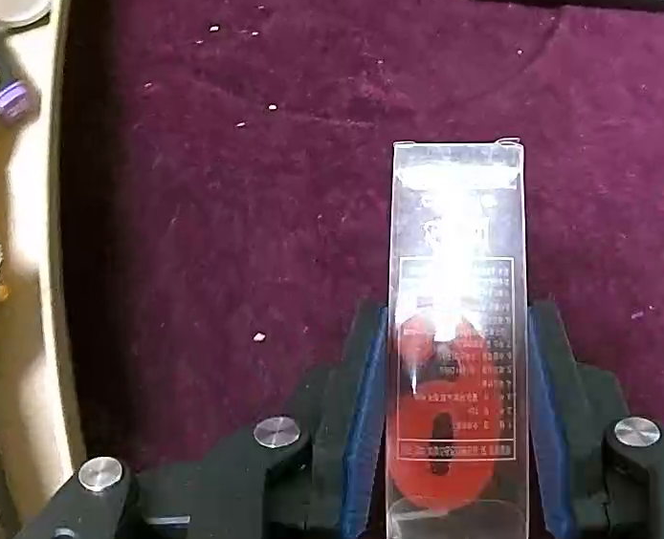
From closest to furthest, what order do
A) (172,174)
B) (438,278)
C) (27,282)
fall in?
(438,278)
(27,282)
(172,174)

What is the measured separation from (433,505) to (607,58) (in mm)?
215

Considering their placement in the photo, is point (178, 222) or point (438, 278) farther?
point (178, 222)

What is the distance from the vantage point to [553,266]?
201 mm

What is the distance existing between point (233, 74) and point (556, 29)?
14.3 cm

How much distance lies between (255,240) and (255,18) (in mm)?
87

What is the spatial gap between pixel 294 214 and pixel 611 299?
12.0 centimetres

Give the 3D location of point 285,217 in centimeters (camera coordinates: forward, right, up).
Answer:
(19.0, -1.5, 1.7)

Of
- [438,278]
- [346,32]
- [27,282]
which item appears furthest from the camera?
[346,32]

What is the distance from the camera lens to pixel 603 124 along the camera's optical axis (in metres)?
0.221

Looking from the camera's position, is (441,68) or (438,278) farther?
(441,68)

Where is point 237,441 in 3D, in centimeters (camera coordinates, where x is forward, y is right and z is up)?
(8.7, -1.5, -2.7)

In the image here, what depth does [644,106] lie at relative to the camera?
0.228 meters

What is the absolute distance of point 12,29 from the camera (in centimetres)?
18.4

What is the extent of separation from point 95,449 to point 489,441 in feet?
0.382

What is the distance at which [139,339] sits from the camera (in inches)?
6.79

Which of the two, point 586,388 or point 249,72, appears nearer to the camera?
point 586,388

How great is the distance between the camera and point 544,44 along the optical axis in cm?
22.7

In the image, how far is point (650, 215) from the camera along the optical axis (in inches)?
8.42

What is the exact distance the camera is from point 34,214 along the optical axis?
0.564 ft

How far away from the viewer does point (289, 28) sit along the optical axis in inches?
8.19

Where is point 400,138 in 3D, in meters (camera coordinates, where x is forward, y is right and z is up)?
(0.204, 0.024, 0.047)
